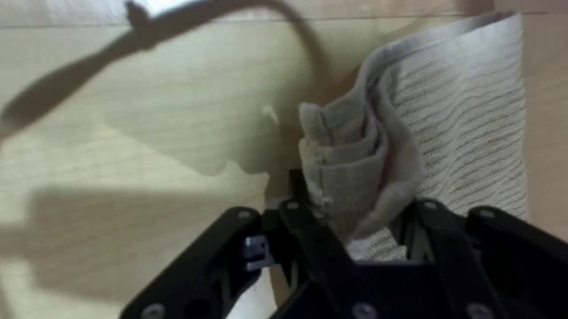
Prompt: If you measured from the camera, would point (336,83) or point (527,89) be closer?
Response: point (336,83)

Prompt: Between point (374,58) and the towel at pixel (462,128), how far is it in cm? Round it. Digits only.
Response: 7

Prompt: Say which is nearer to the lens: the towel at pixel (462,128) or point (374,58).
Response: point (374,58)

Prompt: Which of point (56,38) and point (325,68) is at the front, depth-wise?
Response: point (56,38)

Prompt: Is the camera more than 8 centimeters away from point (17,88)?
Response: Yes.

Prompt: How much distance lies between point (325,68) and point (336,83), point to point in cm? Round it. Digits only.
Response: 1

